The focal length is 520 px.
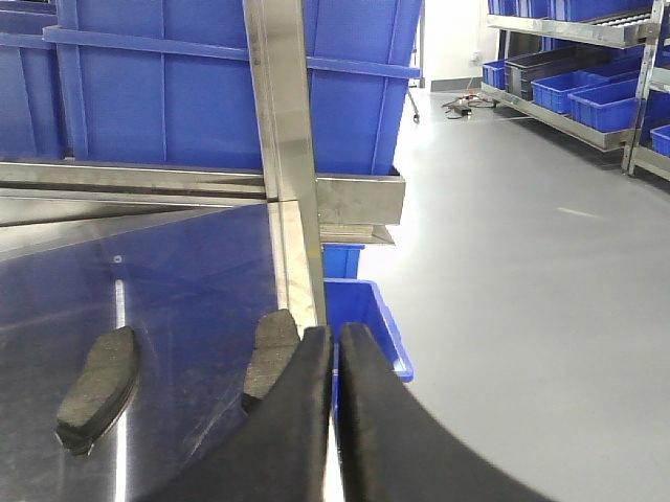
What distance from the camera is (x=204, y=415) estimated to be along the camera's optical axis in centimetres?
32.9

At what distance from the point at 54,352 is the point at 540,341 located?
1546 mm

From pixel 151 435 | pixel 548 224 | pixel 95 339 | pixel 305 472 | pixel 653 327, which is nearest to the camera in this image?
pixel 305 472

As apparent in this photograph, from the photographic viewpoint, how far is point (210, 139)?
2.335 feet

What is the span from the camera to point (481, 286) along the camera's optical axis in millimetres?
1956

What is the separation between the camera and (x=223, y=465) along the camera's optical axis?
65 millimetres

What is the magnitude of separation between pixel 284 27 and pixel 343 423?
1.775 feet

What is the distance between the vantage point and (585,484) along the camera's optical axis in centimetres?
118.4

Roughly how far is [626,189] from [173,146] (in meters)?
2.637

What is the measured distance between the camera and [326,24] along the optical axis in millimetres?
666

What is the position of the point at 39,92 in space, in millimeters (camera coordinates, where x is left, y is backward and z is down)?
(395, -698, -193)

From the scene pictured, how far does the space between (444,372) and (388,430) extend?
5.099 feet

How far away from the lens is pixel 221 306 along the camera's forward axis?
1.444 ft

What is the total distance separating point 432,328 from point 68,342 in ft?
4.770

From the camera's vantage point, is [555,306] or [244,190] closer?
[244,190]

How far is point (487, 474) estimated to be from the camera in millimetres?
64

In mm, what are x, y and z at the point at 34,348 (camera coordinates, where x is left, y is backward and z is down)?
(227, -395, 86)

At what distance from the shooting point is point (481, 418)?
4.521 feet

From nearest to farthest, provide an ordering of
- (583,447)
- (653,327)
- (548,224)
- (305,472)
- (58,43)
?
(305,472) < (58,43) < (583,447) < (653,327) < (548,224)

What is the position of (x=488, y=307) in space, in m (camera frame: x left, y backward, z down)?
(-0.544, -1.824, 0.256)

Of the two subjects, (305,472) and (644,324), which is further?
(644,324)

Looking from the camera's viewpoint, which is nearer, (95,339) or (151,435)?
(151,435)

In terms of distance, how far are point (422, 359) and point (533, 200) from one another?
1.391 metres
